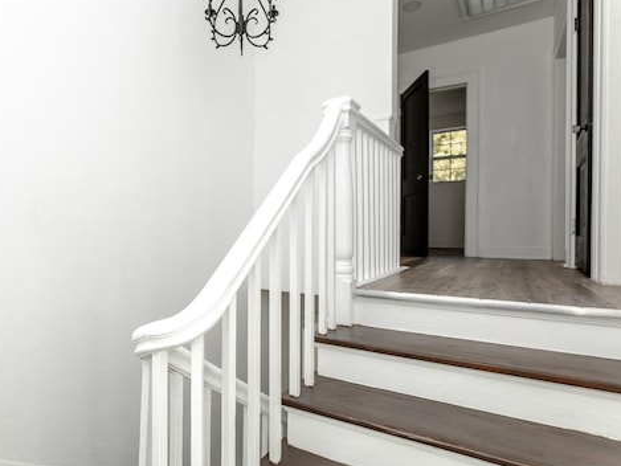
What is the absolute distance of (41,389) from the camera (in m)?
1.64

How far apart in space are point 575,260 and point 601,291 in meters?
1.35

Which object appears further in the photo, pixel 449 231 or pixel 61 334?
pixel 449 231

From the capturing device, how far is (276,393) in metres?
1.30

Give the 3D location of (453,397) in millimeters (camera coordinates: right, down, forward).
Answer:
(458, 538, 1375)

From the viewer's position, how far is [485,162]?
15.4ft

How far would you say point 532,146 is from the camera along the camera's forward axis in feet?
14.8

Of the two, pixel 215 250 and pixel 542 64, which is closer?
pixel 215 250

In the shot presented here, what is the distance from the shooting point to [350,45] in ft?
9.63

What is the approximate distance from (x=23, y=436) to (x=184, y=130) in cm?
180

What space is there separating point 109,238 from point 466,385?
1.70 meters

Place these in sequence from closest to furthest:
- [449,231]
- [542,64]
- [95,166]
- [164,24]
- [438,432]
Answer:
1. [438,432]
2. [95,166]
3. [164,24]
4. [542,64]
5. [449,231]

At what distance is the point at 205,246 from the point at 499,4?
3678 millimetres

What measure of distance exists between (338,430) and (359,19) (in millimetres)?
2695

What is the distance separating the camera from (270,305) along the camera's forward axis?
131 centimetres

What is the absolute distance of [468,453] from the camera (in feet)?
3.66

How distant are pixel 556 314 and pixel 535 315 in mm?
61

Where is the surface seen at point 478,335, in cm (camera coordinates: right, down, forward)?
(61, 38, 157)

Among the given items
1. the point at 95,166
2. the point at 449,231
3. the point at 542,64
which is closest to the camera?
the point at 95,166

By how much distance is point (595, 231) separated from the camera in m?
2.36

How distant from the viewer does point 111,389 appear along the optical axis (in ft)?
6.43

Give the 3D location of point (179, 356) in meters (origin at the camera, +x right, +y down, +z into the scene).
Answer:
(-0.39, 0.37, 1.16)

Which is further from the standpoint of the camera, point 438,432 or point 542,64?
point 542,64
